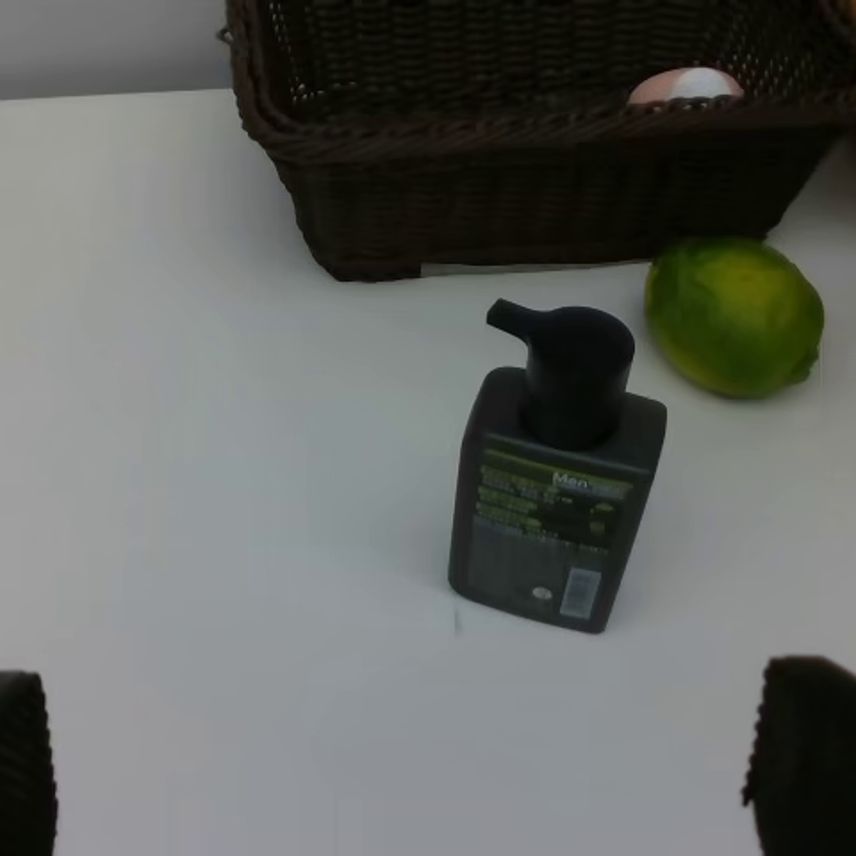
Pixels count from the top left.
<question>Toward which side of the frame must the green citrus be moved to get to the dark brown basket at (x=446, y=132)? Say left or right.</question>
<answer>left</answer>
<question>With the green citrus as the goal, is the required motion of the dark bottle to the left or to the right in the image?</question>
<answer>right</answer>
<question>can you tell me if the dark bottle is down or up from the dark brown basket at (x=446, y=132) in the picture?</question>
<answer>down</answer>
